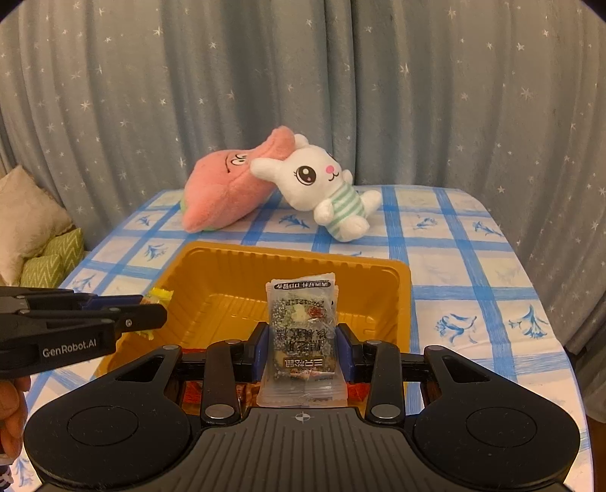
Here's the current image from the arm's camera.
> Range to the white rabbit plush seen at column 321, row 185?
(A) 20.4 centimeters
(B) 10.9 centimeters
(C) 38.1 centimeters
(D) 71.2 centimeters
C
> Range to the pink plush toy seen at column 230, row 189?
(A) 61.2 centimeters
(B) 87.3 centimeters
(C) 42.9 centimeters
C
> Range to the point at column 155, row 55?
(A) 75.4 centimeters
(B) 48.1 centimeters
B
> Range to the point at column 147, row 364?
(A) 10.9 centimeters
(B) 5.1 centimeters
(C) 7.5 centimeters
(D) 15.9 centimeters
C
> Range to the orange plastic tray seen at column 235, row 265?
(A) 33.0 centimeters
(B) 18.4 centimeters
A
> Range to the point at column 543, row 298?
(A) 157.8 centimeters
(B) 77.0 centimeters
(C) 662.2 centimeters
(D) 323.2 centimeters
B
